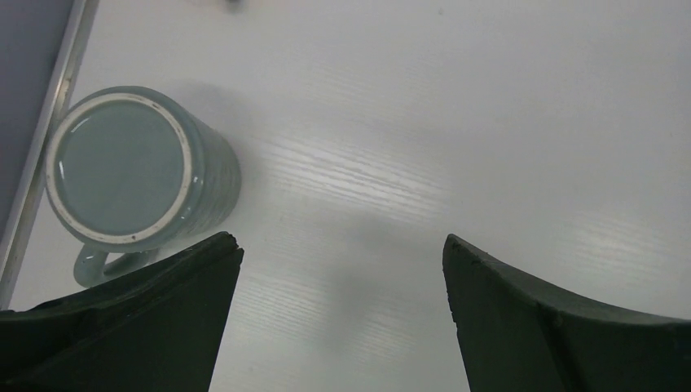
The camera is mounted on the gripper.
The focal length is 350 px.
By how much, and which way, is the pale green mug near column 123, row 168 off to the side of the gripper?

Just about 131mm left.

if the hand moves 120mm straight ahead, does it still fall short of the pale green mug near column 123, row 168

no

